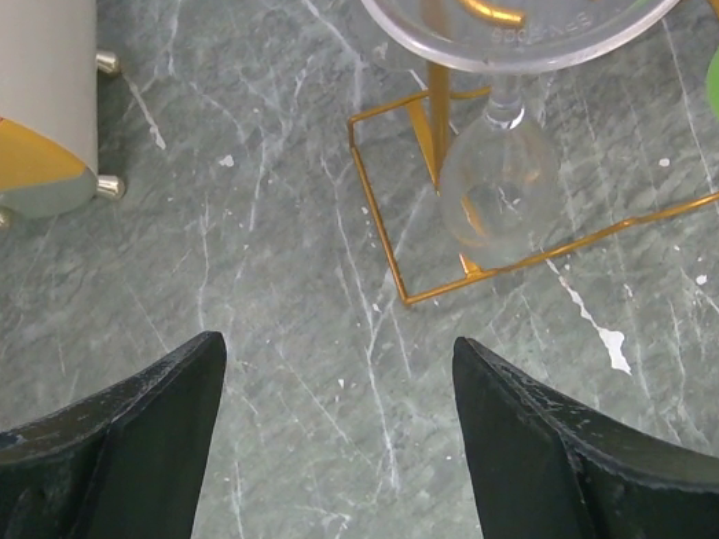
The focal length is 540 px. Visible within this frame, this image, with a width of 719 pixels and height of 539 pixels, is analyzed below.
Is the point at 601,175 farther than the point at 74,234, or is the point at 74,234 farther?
the point at 74,234

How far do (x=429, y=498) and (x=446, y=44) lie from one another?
380 mm

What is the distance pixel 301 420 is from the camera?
1.440ft

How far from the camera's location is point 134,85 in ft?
1.68

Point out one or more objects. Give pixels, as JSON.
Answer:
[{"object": "golden-yellow thin wire rack", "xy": [435, 116]}]

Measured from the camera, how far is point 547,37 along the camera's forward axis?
4.08 inches

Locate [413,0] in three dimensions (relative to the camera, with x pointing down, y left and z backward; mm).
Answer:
(-57, -11, -114)

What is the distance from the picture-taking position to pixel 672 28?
0.44 meters

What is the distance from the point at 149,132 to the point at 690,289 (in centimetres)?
47.9

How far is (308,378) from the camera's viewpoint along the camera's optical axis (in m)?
0.44

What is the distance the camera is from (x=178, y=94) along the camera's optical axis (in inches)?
19.83

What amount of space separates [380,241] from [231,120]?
180 mm

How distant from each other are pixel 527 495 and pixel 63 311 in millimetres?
499

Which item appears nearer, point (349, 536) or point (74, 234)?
point (349, 536)

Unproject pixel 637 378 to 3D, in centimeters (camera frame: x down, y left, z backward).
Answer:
(8.2, -20.8, -40.6)

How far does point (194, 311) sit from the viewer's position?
467mm

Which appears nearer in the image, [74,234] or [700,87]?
[700,87]

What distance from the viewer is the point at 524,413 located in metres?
0.09
